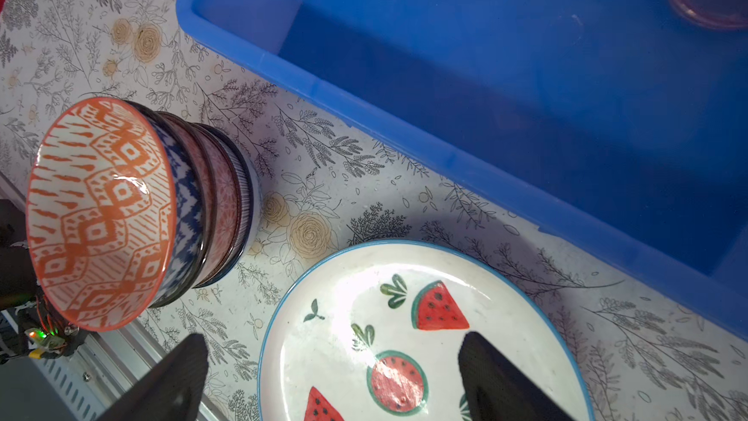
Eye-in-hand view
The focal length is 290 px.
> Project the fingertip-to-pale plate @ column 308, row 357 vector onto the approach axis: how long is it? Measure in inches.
about 3.3 inches
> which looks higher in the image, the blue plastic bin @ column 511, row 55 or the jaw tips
the blue plastic bin @ column 511, row 55
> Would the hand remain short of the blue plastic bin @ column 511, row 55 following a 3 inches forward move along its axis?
yes
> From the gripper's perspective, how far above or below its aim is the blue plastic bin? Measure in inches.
up 2.9 inches
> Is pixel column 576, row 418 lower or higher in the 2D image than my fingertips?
lower
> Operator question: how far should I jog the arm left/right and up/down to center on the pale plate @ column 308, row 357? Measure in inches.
left 0.7 inches and down 5.0 inches
